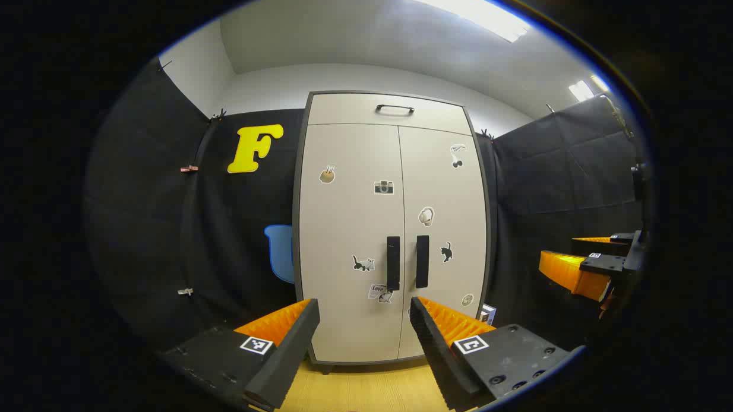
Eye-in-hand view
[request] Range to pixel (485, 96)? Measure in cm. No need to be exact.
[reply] 165
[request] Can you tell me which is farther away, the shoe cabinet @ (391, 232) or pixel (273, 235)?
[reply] pixel (273, 235)
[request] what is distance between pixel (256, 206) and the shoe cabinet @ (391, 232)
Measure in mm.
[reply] 656
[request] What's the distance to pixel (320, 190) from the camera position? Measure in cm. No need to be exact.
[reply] 45
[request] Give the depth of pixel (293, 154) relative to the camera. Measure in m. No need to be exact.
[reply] 0.85
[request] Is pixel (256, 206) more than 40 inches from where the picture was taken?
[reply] No
